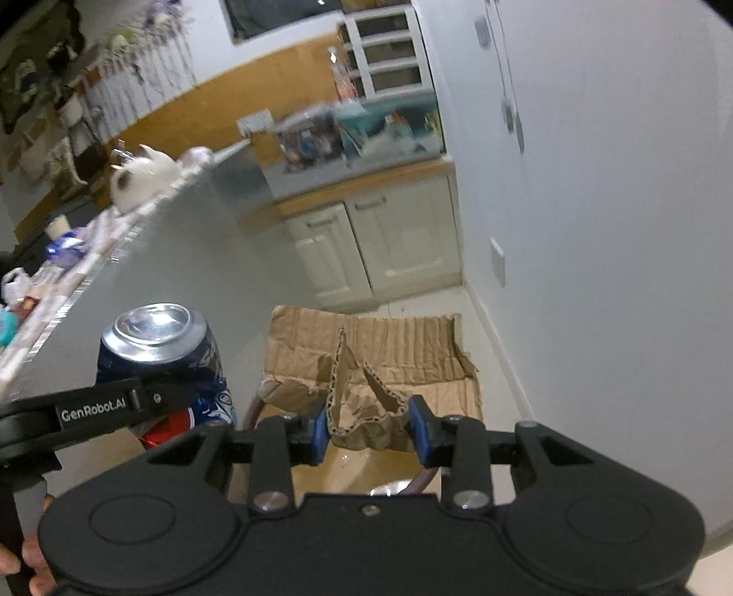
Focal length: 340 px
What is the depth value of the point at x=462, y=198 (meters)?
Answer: 1.004 meters
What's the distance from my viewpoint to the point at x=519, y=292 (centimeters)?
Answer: 71.5 centimeters
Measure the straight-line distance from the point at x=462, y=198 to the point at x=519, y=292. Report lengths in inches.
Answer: 17.0 inches
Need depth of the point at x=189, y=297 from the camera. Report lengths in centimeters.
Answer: 47.4 centimeters
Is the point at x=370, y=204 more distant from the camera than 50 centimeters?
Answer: yes
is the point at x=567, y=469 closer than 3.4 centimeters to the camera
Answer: no
